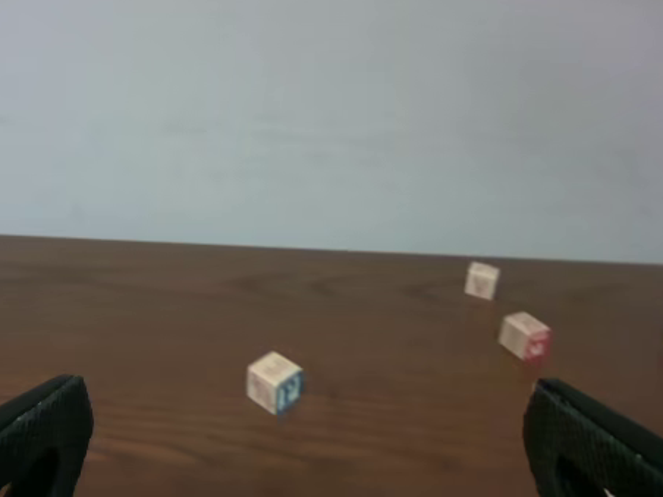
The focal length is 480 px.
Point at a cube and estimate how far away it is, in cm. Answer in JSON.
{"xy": [524, 330], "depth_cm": 43.8}
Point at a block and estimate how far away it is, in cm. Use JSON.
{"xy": [276, 374], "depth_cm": 36.3}
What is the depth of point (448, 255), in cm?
65.5
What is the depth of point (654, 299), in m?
0.57
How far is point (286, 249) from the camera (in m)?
0.65
